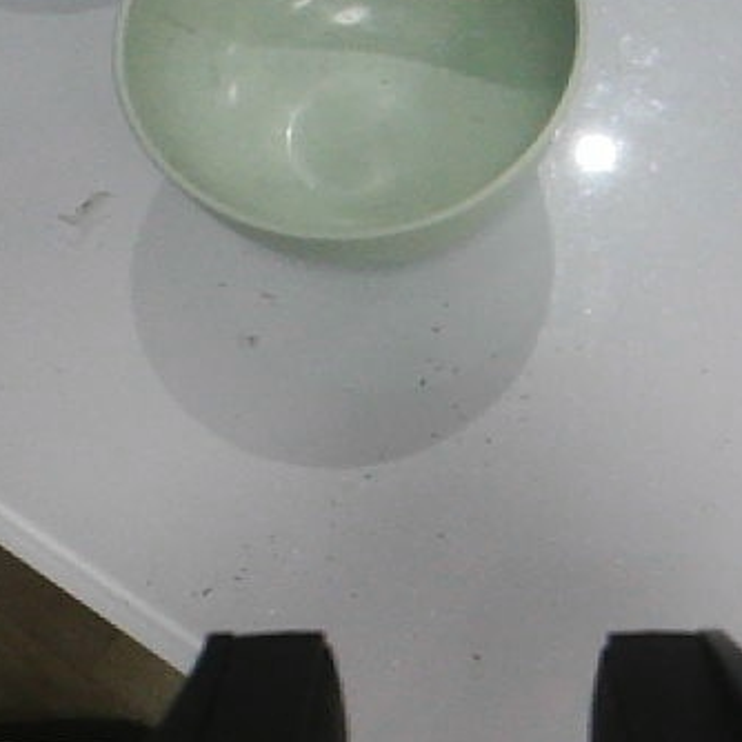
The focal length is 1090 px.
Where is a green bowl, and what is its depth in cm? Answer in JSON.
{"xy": [343, 78], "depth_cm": 37.0}
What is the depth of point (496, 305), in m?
0.346
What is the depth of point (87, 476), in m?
0.334
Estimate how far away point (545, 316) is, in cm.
34.5
